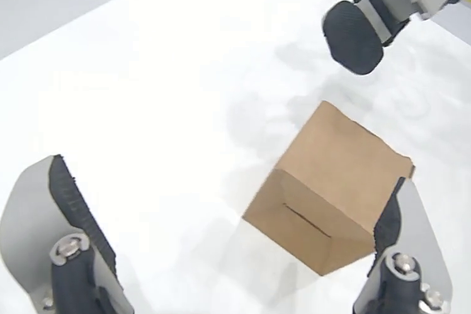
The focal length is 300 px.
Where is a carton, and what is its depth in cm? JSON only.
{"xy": [329, 188], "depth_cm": 18.1}
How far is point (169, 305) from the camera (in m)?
0.198
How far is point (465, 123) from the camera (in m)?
0.411
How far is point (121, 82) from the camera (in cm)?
28.4
